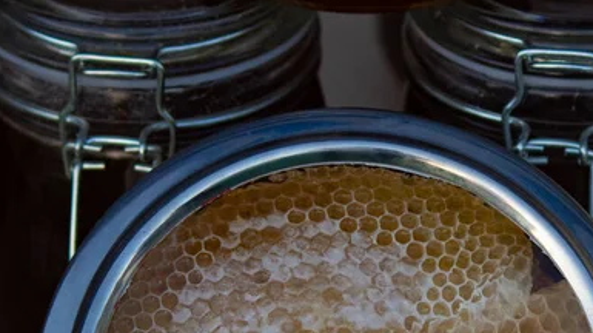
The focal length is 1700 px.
Looking at the picture, what's the actual width of the metal clamp located at column 99, row 145? Round it. Roughly 3 cm
